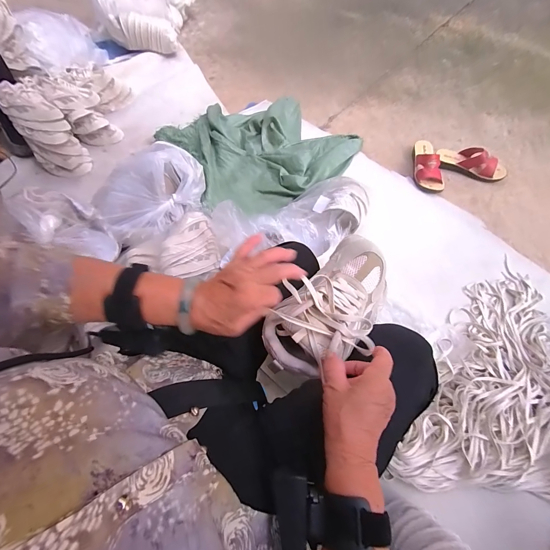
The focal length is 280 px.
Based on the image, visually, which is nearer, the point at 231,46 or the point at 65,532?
the point at 65,532

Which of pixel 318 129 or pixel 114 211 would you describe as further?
pixel 318 129

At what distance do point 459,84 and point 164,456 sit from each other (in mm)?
1634

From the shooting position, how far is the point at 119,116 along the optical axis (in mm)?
1355

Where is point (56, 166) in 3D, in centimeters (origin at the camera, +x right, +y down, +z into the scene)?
(-90.9, -45.0, 117.9)

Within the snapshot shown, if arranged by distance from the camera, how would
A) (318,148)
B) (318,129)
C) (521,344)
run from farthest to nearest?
(318,129)
(318,148)
(521,344)

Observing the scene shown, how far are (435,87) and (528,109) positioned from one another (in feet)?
1.215

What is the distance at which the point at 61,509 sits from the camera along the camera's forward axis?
0.145 m

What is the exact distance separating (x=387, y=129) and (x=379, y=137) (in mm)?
57

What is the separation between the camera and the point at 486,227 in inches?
36.19

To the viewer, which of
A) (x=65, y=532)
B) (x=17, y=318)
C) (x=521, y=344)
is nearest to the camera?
(x=65, y=532)

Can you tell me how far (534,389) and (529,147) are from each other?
914 mm

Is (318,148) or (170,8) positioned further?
(170,8)

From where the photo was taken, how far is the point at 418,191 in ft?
3.251

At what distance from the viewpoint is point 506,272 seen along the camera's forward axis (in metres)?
0.846

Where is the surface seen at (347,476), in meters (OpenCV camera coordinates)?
(0.062, 0.170, 0.239)

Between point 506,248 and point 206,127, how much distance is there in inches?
45.49

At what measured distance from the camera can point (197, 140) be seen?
3.718 feet

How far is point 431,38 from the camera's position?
1434 mm

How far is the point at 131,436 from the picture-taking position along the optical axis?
192mm

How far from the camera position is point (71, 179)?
123.3 centimetres

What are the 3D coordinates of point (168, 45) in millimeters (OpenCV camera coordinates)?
(-555, -1193, 1470)

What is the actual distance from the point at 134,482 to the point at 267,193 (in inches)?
37.30
